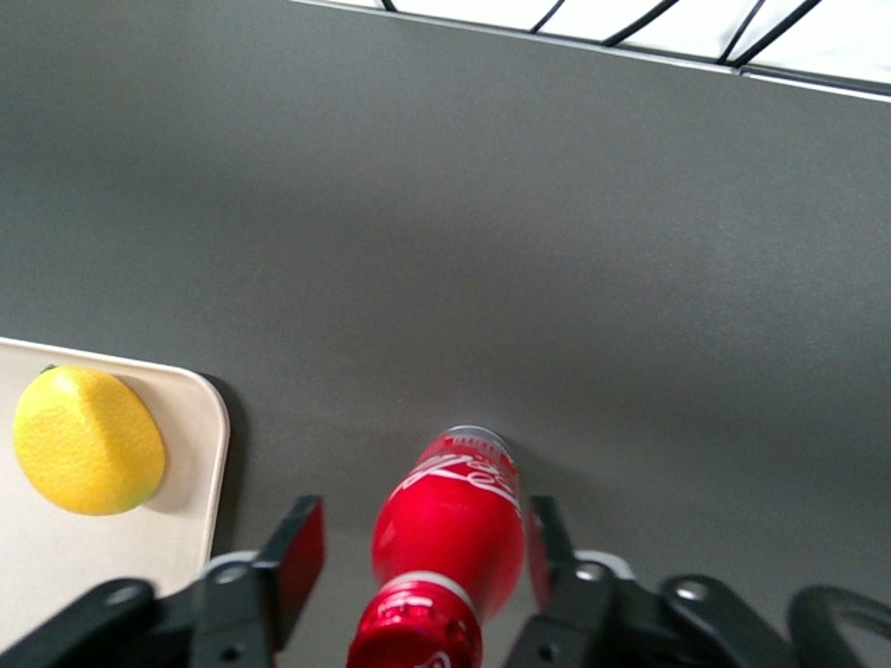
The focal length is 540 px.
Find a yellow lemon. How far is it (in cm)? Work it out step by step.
Location: (88, 440)
Edges: (29, 385), (145, 501)
Apparent size = √((145 − 29)² + (501 − 385)²) = 164 px
True size ≈ 8.2 cm
Depth = focal length × true size ÷ apparent size = 540 × 8.2 ÷ 164 = 27.0 cm
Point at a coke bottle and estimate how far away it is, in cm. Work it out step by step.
Location: (453, 522)
Edges: (372, 539), (520, 570)
Apparent size = √((520 − 372)² + (570 − 539)²) = 151 px
True size ≈ 4.7 cm
Depth = focal length × true size ÷ apparent size = 540 × 4.7 ÷ 151 = 16.8 cm
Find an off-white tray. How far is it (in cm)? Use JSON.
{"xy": [56, 571], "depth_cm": 30.4}
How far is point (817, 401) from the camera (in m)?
0.276
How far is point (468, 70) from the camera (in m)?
0.296
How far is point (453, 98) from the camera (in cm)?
29.6
